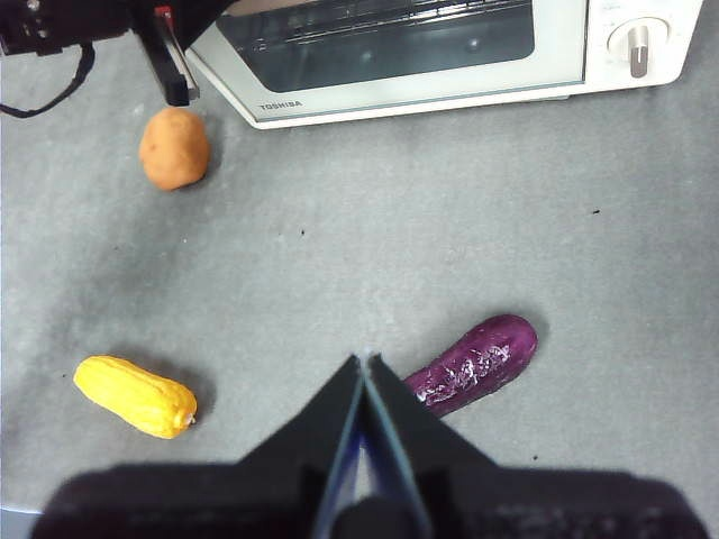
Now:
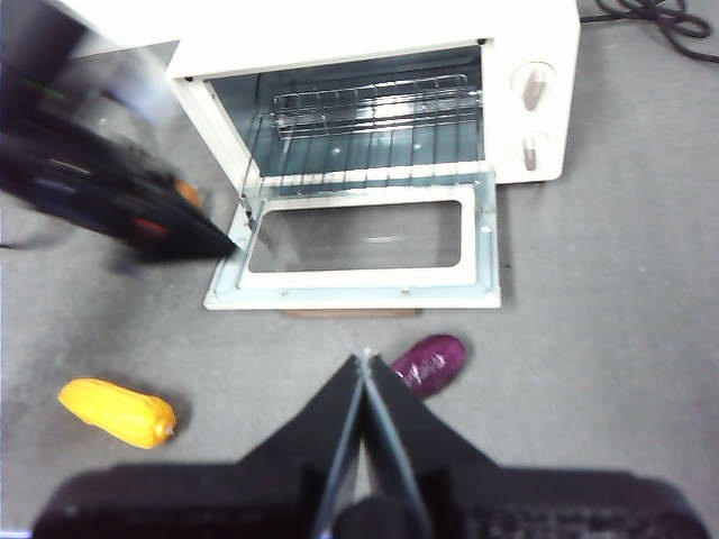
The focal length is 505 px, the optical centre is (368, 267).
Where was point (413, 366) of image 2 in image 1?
[468, 360]
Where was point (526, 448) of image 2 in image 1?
[614, 462]
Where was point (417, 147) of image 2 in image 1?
[474, 43]
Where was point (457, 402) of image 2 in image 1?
[525, 397]
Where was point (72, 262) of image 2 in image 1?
[80, 211]
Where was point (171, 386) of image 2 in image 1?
[192, 363]
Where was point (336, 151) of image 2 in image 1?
[367, 55]
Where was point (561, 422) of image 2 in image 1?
[662, 431]
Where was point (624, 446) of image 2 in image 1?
out of view
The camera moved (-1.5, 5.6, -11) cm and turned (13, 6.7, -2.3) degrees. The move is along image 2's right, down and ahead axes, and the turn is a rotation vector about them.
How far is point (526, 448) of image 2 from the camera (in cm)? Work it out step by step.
In image 1: (614, 462)
Lens distortion: small
With the camera's turn undone = (614, 462) rotated by (-13, -6.7, 2.3) degrees = (559, 604)
Shift in y = 604 − 448 = 156 px
Pixels from centre = 604 − 267 = 337 px
Depth = (focal length × move down − pixels from centre × move ahead) / shift = (505 × 5.6 − 337 × (-11)) / 156 = (2828 − (-3707)) / 156 = 6535 / 156 = 41.9 cm
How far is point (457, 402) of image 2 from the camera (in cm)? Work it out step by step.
In image 1: (525, 397)
Lens distortion: small
With the camera's turn undone = (525, 397) rotated by (-13, -6.7, 2.3) degrees = (465, 529)
Shift in y = 529 − 402 = 127 px
Pixels from centre = 529 − 267 = 262 px
Depth = (focal length × move down − pixels from centre × move ahead) / shift = (505 × 5.6 − 262 × (-11)) / 127 = (2828 − (-2882)) / 127 = 5710 / 127 = 45.0 cm
